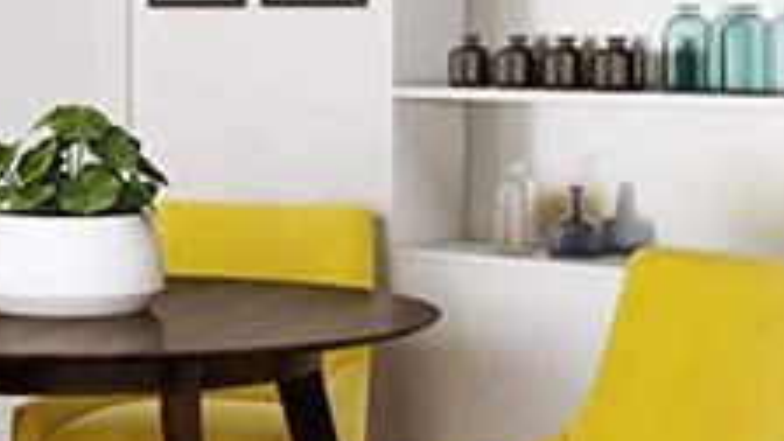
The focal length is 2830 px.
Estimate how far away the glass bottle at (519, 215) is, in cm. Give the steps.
Edges: (514, 164), (516, 254)
Actual span ≈ 17.7 cm
Span in pixels = sqrt((516 - 514)^2 + (254 - 164)^2) = 90 px
Distance from the camera = focal length * actual span / span in pixels = 2830 * 17.7 / 90 = 556.6 cm
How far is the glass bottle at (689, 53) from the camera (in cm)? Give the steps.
Edges: (688, 3), (684, 93)
Actual span ≈ 16.5 cm
Span in pixels = sqrt((688 - 684)^2 + (93 - 3)^2) = 90 px
Distance from the camera = focal length * actual span / span in pixels = 2830 * 16.5 / 90 = 518.8 cm
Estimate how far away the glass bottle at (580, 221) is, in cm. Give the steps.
Edges: (575, 184), (575, 259)
Actual span ≈ 14.4 cm
Span in pixels = 259 - 184 = 75 px
Distance from the camera = focal length * actual span / span in pixels = 2830 * 14.4 / 75 = 543.4 cm
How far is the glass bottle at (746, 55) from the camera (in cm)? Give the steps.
Edges: (743, 4), (743, 94)
Actual span ≈ 16.4 cm
Span in pixels = 94 - 4 = 90 px
Distance from the camera = focal length * actual span / span in pixels = 2830 * 16.4 / 90 = 515.7 cm
